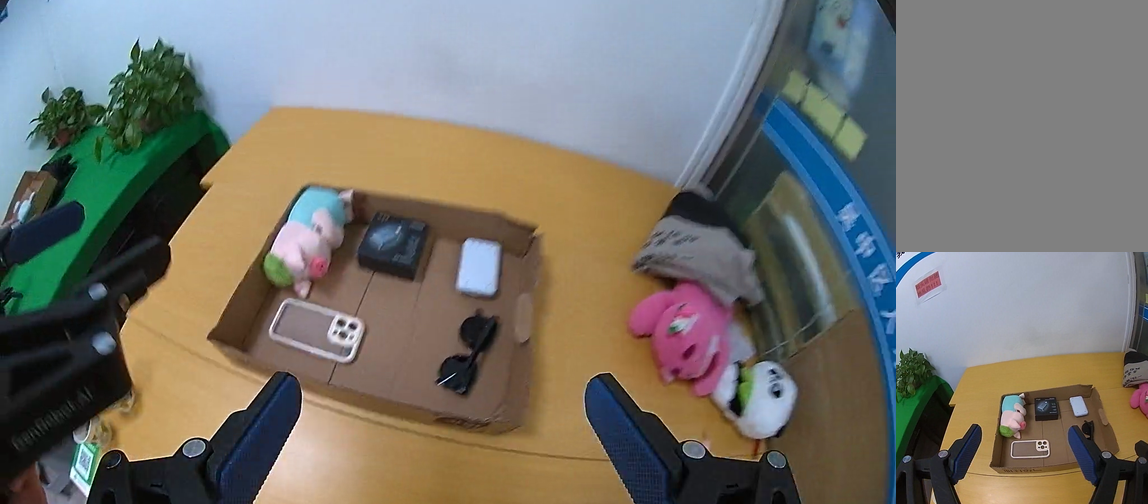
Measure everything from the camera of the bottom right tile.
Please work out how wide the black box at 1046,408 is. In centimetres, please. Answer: 10.4 cm
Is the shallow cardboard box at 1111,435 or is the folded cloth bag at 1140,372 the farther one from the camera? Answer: the folded cloth bag
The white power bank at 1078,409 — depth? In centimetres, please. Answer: 58.6 cm
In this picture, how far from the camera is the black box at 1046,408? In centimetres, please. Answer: 60.0 cm
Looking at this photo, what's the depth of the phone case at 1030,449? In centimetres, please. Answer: 51.2 cm
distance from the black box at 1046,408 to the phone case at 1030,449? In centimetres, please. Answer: 19.1 cm
